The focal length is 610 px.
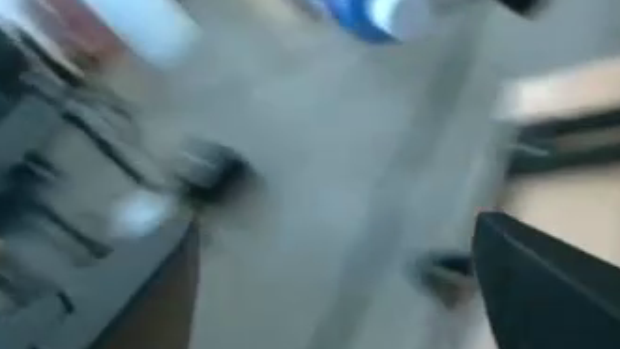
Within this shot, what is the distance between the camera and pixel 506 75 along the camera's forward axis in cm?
248.8

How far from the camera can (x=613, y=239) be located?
1.919 ft

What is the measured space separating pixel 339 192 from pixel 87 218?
2.247 meters

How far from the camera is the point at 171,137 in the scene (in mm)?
4640

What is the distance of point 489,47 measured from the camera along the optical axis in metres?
2.734

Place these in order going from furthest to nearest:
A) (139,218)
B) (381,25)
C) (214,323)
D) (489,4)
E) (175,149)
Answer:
(175,149) > (139,218) > (489,4) > (214,323) > (381,25)

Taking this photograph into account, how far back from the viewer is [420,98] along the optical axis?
2.814 metres

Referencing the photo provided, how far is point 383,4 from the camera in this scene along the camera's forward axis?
339mm

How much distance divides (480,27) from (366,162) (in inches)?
35.17

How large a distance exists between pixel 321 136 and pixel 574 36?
1.311m

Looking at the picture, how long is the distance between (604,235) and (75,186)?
4.311 m

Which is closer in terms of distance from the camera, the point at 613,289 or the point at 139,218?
the point at 613,289

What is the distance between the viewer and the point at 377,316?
2.019 m

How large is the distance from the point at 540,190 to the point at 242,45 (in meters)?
4.705

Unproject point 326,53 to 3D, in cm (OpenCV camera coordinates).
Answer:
(10.7, -78.9, 391.8)

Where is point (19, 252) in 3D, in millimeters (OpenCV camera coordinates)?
(-1805, 482, 3725)

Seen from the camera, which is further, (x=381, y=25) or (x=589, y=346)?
(x=381, y=25)

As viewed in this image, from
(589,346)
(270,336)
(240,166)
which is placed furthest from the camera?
(240,166)

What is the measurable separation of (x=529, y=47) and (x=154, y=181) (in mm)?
2503

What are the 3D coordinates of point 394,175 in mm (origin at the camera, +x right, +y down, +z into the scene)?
(343, 0, 2520)

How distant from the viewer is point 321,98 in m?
3.509

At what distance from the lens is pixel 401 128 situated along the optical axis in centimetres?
273.7

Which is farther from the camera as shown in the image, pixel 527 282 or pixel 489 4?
pixel 489 4
